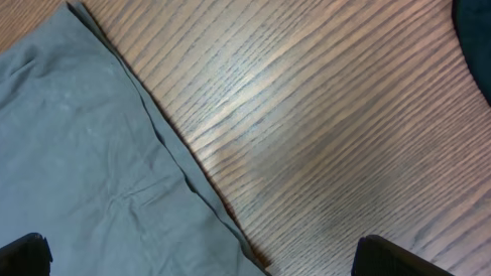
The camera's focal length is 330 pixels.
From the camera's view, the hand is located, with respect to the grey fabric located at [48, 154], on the right.
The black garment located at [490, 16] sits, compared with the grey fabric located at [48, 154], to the right in the photo.
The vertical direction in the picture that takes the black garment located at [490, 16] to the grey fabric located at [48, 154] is down.
